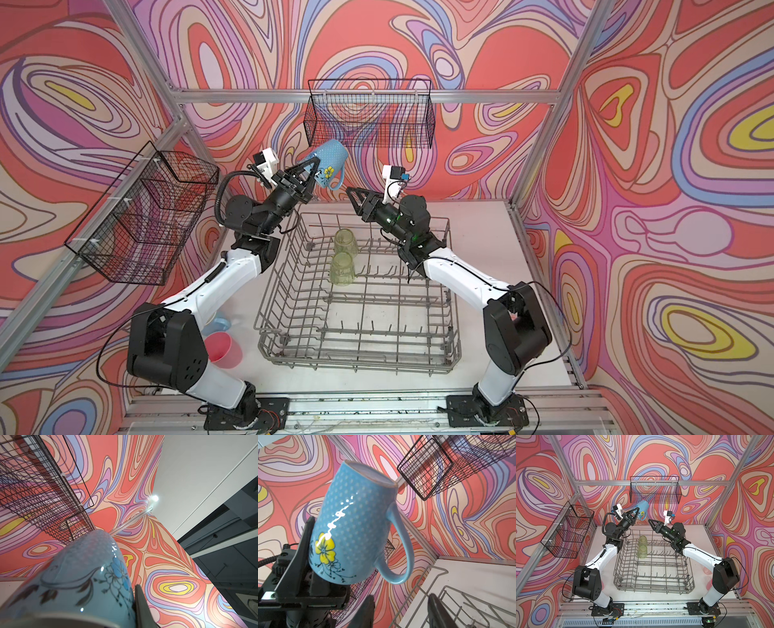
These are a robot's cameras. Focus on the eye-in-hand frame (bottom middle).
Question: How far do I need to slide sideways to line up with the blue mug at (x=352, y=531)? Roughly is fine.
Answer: 3 centimeters to the left

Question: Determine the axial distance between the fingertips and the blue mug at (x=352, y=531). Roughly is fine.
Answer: 3 centimeters

